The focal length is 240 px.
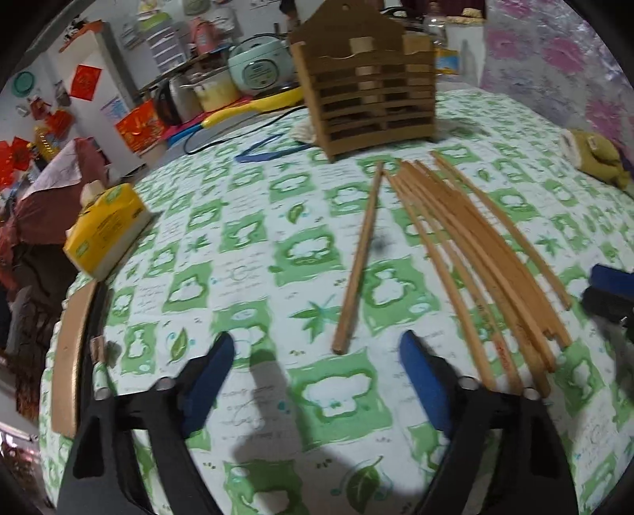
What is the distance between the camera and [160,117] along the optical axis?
636 millimetres

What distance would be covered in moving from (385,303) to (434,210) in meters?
0.089

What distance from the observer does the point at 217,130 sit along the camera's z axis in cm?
47.5

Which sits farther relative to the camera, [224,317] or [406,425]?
[224,317]

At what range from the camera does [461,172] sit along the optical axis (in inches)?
7.64

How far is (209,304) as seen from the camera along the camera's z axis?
156mm

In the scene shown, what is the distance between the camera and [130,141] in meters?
1.248

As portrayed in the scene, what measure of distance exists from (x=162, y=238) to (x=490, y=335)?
29.8cm

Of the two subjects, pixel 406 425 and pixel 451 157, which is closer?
pixel 406 425

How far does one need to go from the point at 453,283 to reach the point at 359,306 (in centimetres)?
5.7

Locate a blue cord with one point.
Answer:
(267, 156)

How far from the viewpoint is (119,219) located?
0.697ft

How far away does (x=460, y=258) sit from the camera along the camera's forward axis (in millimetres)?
139

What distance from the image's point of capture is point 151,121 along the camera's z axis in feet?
3.957

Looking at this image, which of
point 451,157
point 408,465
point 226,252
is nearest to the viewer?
point 408,465

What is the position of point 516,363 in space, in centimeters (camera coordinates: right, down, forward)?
(10.5, 5.0, 9.1)

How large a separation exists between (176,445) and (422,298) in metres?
0.133

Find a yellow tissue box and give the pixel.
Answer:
(105, 230)

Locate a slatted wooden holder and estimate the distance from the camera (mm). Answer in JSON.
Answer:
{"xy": [369, 91], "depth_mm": 191}

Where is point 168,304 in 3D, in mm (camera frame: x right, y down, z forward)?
(-116, 27, 163)
